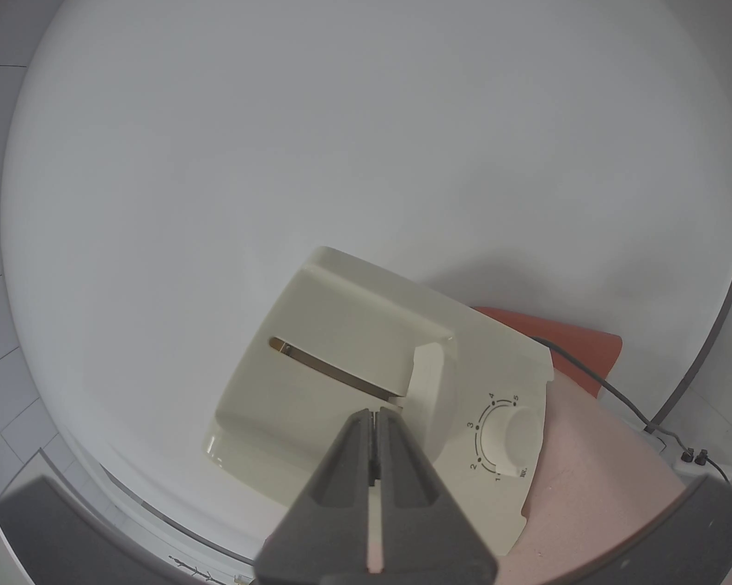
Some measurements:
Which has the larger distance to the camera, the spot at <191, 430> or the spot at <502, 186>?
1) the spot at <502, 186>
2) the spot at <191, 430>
2) the spot at <191, 430>
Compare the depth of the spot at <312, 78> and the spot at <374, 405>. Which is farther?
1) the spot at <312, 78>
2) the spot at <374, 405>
1) the spot at <312, 78>
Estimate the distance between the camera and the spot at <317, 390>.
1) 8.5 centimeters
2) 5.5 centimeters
1) 8.5 centimeters
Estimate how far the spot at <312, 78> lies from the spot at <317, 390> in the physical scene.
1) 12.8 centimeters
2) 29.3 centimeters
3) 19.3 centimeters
2) 29.3 centimeters
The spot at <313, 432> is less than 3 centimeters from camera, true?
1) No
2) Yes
1) No
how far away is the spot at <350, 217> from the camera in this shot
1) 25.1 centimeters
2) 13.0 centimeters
1) 25.1 centimeters
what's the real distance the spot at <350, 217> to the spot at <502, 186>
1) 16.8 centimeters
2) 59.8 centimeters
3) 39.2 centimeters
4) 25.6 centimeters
1) 16.8 centimeters
